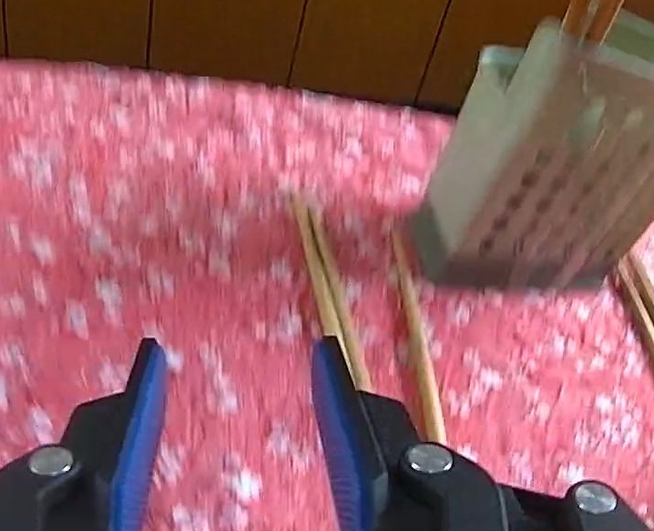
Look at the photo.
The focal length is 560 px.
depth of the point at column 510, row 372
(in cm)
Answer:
Its depth is about 26.1 cm.
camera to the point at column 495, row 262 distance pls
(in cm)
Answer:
The point at column 495, row 262 sits about 28.0 cm away.
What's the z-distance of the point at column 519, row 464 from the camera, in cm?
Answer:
About 22.7 cm from the camera.
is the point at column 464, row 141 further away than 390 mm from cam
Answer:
no
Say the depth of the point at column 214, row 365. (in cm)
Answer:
Around 22.1 cm.
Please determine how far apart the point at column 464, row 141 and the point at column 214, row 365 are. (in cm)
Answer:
I get 15.3 cm.
